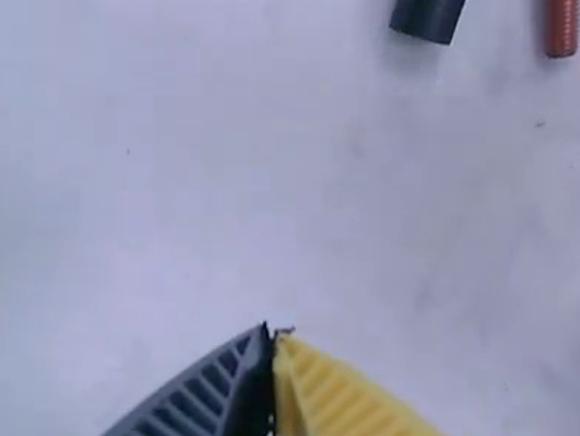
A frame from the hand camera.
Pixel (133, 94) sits 8.4 inches from the camera.
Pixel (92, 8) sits 8.2 inches from the camera.
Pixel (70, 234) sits 8.9 inches from the camera.
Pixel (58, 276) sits 9.1 inches from the camera.
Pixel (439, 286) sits 8.5 inches from the camera.
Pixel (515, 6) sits 7.5 inches from the camera.
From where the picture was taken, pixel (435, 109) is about 7.9 inches away.
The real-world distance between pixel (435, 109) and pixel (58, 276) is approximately 5.4 inches.
